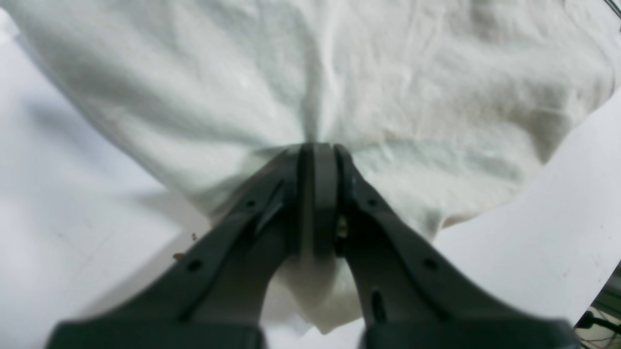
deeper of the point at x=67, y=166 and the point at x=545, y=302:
the point at x=545, y=302
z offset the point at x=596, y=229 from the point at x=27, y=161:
1.9 inches
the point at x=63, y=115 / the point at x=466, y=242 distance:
7.2 inches
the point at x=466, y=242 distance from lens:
5.3 inches
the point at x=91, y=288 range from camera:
4.1 inches
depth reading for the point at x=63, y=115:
3.7 inches
